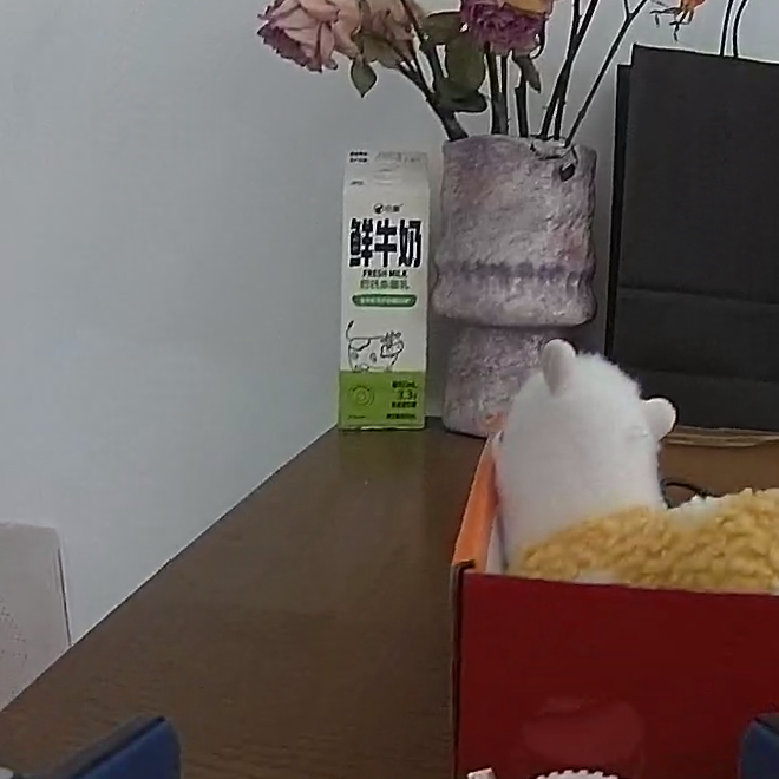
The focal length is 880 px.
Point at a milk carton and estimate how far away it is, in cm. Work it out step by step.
Pixel: (386, 185)
Edge pixels: (343, 288), (428, 291)
Apparent size = √((428 - 343)² + (291 - 288)²) = 85 px
Actual size ≈ 6.9 cm
Distance from the camera = focal length × actual size / apparent size = 880 × 6.9 / 85 = 71.4 cm
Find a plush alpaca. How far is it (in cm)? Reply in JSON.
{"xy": [576, 452], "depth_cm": 27.5}
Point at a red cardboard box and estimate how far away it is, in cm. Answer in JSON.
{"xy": [648, 686], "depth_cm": 22.5}
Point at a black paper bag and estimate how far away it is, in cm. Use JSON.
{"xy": [766, 292], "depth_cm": 65.1}
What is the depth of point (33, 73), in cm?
77.8
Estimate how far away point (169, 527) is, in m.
0.892
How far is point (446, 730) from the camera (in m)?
0.286
